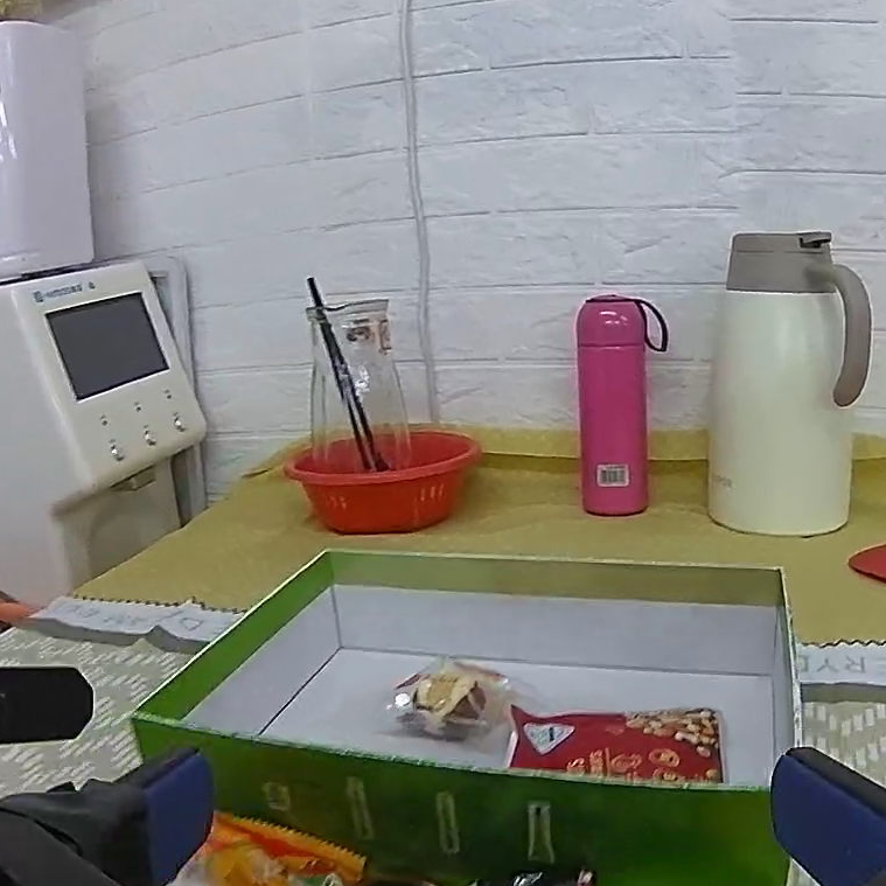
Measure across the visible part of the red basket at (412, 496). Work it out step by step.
Real size ≈ 14.7 cm
Edge pixels: (309, 498), (467, 471)
Size in pixels = √((467 − 309)² + (498 − 471)²) = 160 px
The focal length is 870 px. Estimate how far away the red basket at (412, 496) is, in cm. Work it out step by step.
Depth = focal length × real size ÷ size in pixels = 870 × 14.7 ÷ 160 = 79.9 cm
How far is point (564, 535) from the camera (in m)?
0.77
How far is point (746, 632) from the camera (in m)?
0.48
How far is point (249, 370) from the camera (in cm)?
95.0
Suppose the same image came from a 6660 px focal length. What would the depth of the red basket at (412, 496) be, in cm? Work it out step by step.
Depth = focal length × real size ÷ size in pixels = 6660 × 14.7 ÷ 160 = 611.9 cm
